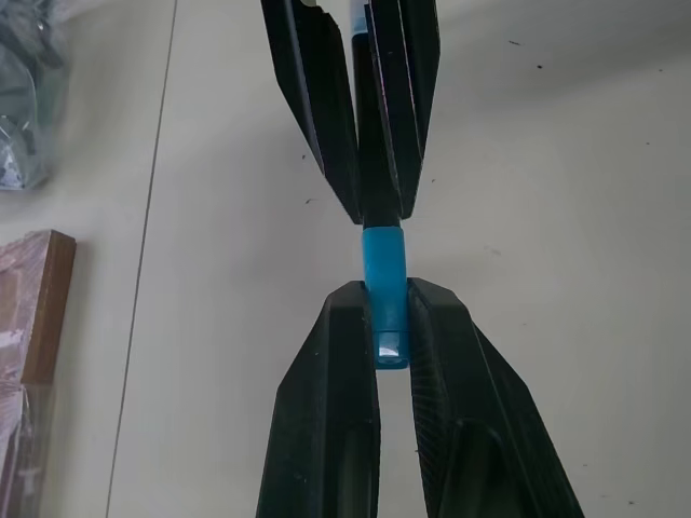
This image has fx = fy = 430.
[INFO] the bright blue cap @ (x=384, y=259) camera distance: 4in
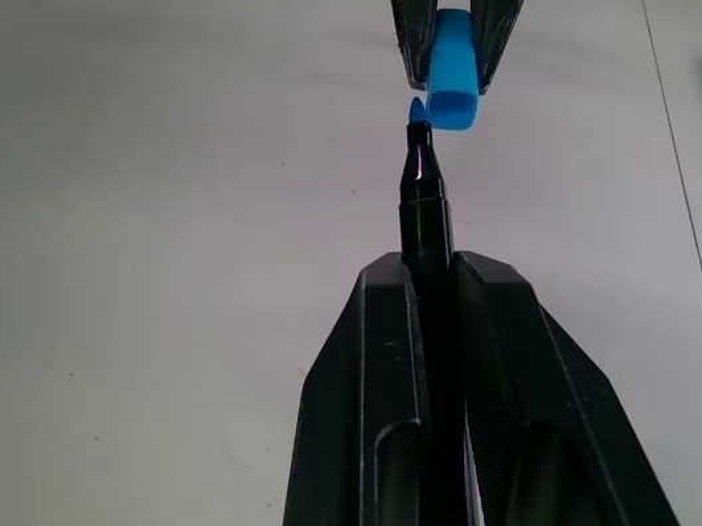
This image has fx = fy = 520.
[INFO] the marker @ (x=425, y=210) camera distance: 4in
